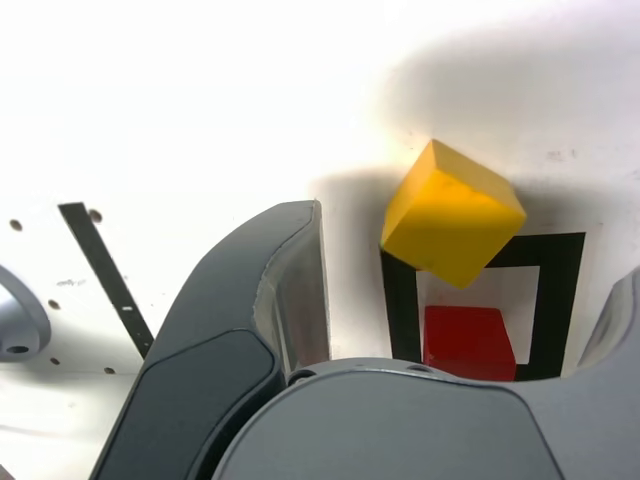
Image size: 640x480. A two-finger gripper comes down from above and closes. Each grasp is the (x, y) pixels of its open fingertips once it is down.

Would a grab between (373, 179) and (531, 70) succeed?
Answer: No

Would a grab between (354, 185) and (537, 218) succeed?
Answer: Yes

